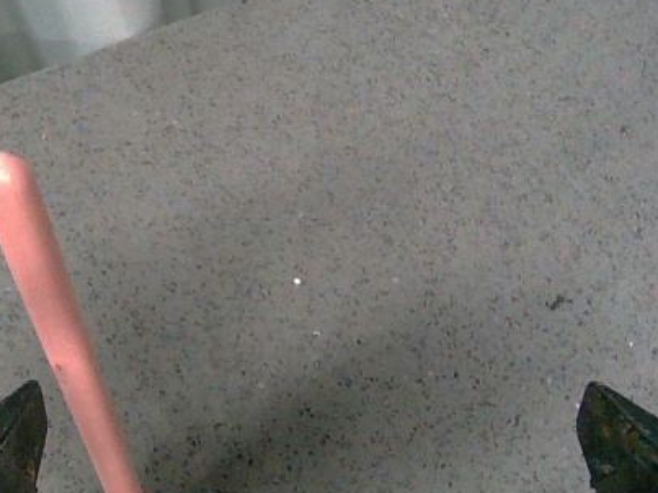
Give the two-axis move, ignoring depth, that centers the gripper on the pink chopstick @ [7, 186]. Centering the claw on the pink chopstick @ [7, 186] means moving it 4.1 centimeters left and 3.3 centimeters up.
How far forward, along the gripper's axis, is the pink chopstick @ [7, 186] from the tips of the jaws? Counting only the direction the gripper points, the pink chopstick @ [7, 186] is ahead of the jaw tips by 0.6 centimeters.
